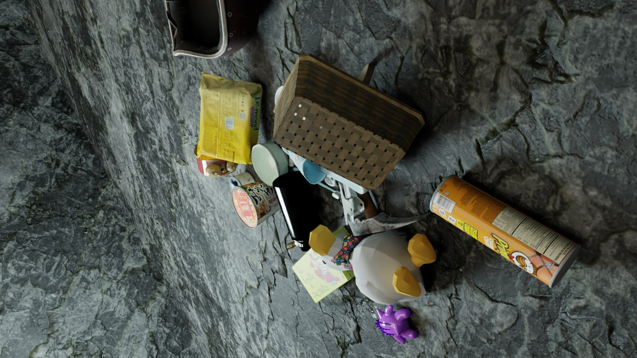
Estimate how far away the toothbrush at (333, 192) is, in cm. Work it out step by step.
Edges: (294, 167), (340, 198)
Real size parallel to the image plane ≈ 13.6 cm
Size in pixels = sqrt((340 - 294)^2 + (198 - 167)^2) = 55 px
Focal length ≈ 460 px
Distance = focal length * real size / size in pixels = 460 * 13.6 / 55 = 113.7 cm
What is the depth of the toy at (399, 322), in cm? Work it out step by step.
Edges: (376, 309), (418, 336)
Real size parallel to the image plane ≈ 11.4 cm
Size in pixels = sqrt((418 - 376)^2 + (336 - 309)^2) = 50 px
Distance = focal length * real size / size in pixels = 460 * 11.4 / 50 = 104.9 cm
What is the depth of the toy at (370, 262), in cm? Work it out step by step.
Edges: (309, 245), (436, 256)
Real size parallel to the image plane ≈ 26.3 cm
Size in pixels = sqrt((436 - 309)^2 + (256 - 245)^2) = 127 px
Distance = focal length * real size / size in pixels = 460 * 26.3 / 127 = 95.3 cm
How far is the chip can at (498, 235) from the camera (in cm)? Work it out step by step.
Edges: (435, 189), (568, 269)
Real size parallel to the image plane ≈ 24.4 cm
Size in pixels = sqrt((568 - 435)^2 + (269 - 189)^2) = 155 px
Distance = focal length * real size / size in pixels = 460 * 24.4 / 155 = 72.4 cm
